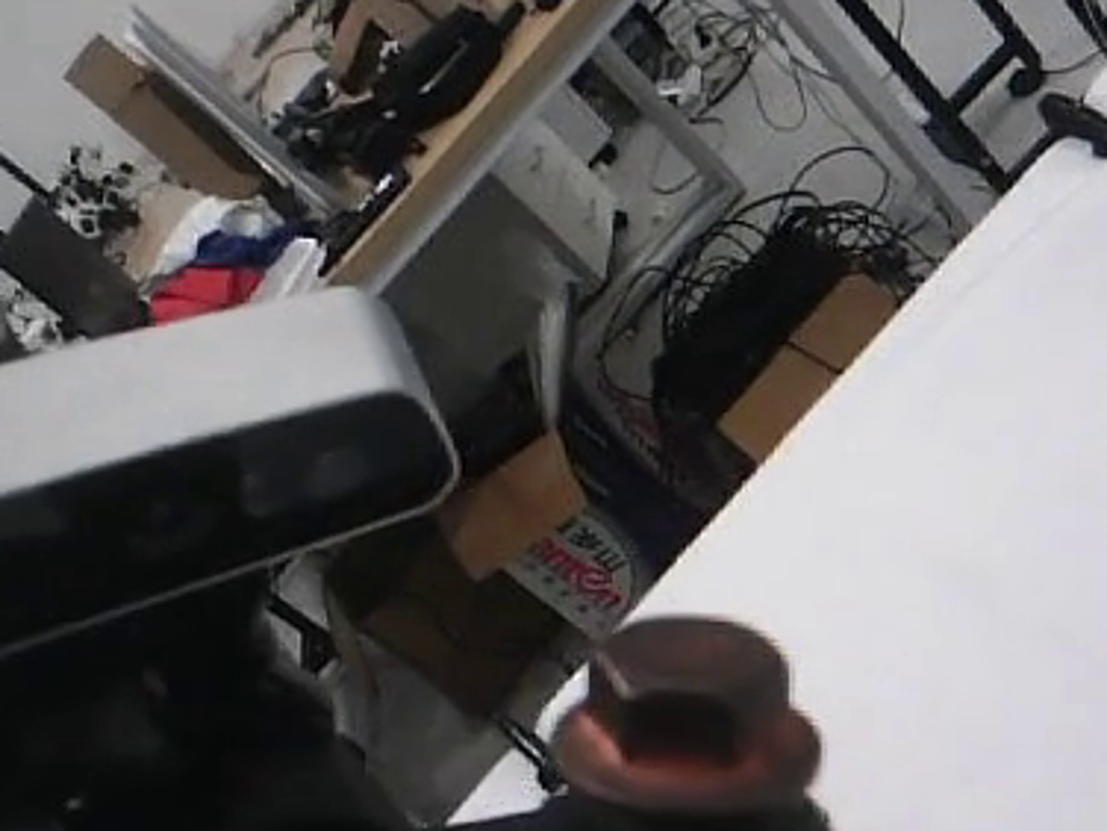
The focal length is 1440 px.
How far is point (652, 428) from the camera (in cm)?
213.6
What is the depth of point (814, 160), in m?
2.703
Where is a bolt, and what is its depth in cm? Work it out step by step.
Location: (690, 726)
Opposite edges: (566, 716), (802, 716)
Span in the image = 802 - 566 = 236 px
Physical span ≈ 1.9 cm
Depth = focal length · physical span / span in the image = 1440 · 1.9 / 236 = 11.6 cm
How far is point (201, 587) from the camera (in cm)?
17.5
